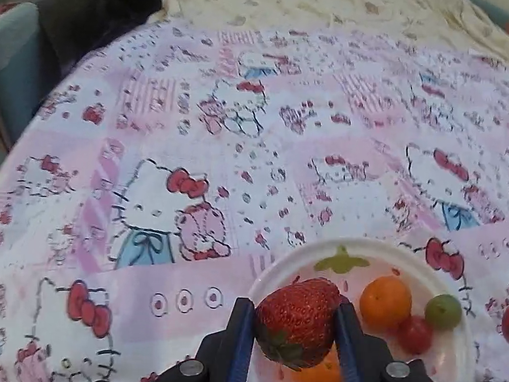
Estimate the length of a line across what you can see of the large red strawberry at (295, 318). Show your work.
Actual size ≈ 3.7 cm
Endpoints: (286, 366), (304, 280)
Size in pixels = √((304 - 286)² + (366 - 280)²) = 88 px
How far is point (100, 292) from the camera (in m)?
0.21
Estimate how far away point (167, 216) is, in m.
0.26
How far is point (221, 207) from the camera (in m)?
0.28
